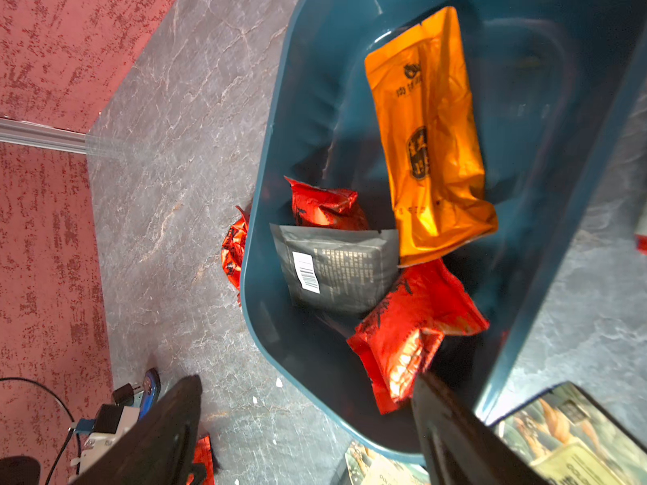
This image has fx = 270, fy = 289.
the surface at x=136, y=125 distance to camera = 432mm.
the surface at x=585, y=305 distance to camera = 155mm.
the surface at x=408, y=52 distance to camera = 162mm.
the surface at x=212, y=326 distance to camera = 343mm.
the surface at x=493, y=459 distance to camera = 65mm.
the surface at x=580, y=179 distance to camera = 102mm.
